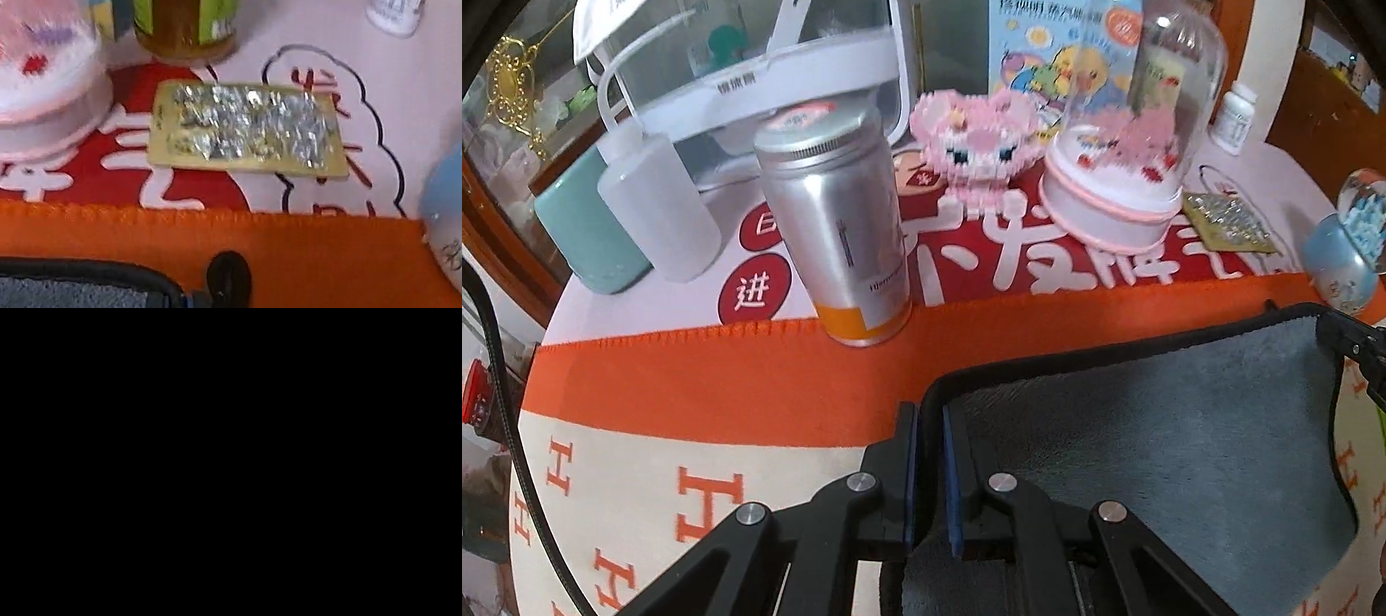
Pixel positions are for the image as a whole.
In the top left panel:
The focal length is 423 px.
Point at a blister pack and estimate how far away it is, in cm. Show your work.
Location: (244, 131)
Opposite edges: (150, 120), (341, 135)
Apparent span = sqrt((341 - 150)^2 + (135 - 120)^2) = 192 px
Real span ≈ 11.8 cm
Depth = focal length * real span / apparent span = 423 * 11.8 / 192 = 26.0 cm
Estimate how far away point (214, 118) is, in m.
0.25
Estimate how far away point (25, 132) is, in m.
0.22
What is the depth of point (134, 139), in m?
0.24
